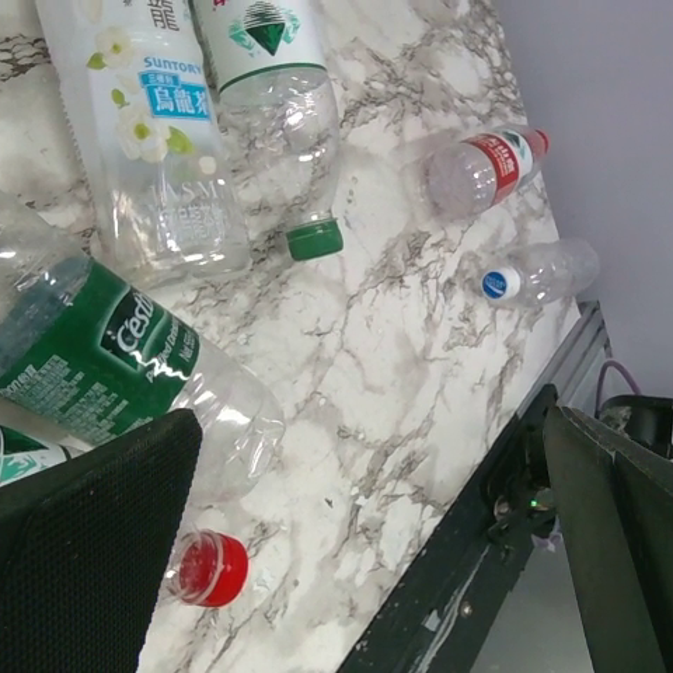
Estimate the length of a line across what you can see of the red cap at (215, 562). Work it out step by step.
Actual size ≈ 3.1 cm
Opposite edges: (203, 606), (223, 535)
Apparent size = √((223 − 203)² + (606 − 535)²) = 74 px
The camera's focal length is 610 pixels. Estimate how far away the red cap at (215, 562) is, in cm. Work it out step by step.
Depth = focal length × actual size ÷ apparent size = 610 × 3.1 ÷ 74 = 25.6 cm
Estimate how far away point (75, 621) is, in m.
0.090
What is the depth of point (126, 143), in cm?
24.8
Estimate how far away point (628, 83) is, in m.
0.696
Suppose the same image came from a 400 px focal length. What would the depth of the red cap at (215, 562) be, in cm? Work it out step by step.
Depth = focal length × actual size ÷ apparent size = 400 × 3.1 ÷ 74 = 16.8 cm
